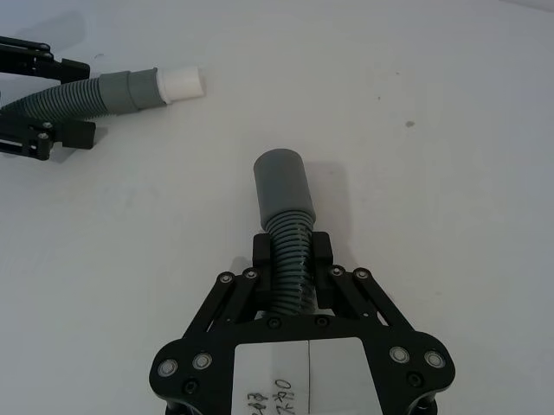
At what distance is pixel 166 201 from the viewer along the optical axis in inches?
7.49

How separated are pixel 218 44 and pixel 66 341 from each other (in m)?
0.210

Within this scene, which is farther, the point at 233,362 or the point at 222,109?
the point at 222,109

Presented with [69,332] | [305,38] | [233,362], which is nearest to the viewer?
[233,362]

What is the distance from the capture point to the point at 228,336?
110 millimetres

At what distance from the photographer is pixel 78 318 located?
16.5 cm

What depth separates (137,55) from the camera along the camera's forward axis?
9.88 inches

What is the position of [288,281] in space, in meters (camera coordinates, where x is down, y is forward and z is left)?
(0.034, 0.155, -0.005)

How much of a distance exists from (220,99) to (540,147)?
0.610 ft

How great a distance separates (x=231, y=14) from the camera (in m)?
0.261

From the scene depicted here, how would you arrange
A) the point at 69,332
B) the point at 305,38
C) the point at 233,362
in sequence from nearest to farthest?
1. the point at 233,362
2. the point at 69,332
3. the point at 305,38

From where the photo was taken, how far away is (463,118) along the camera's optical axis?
192mm

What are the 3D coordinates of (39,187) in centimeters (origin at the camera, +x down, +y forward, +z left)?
(-1.2, 20.6, 14.6)

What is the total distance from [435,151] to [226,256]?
0.125 metres

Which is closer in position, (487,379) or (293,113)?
(487,379)

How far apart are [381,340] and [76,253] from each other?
16.1 centimetres

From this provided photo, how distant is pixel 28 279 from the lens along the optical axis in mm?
178

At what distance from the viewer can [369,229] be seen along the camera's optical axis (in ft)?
0.554

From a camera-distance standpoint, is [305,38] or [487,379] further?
[305,38]

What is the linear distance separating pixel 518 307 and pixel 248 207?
0.132 m

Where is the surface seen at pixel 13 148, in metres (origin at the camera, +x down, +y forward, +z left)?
(-0.032, 0.181, 0.142)

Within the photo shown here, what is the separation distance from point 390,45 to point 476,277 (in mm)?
158

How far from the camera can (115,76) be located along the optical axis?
0.211 metres
